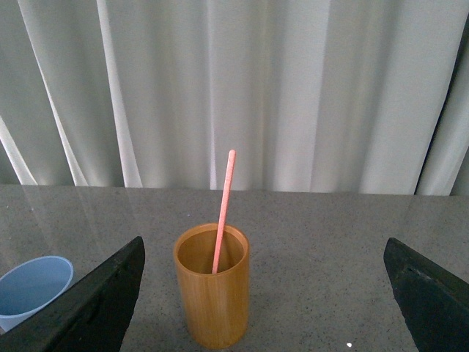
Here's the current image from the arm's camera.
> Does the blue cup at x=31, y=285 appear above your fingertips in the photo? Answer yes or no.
no
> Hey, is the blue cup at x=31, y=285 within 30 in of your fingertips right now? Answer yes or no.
yes
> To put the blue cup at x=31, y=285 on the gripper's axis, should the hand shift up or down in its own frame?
down
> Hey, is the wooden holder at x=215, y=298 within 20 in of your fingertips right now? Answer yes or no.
yes
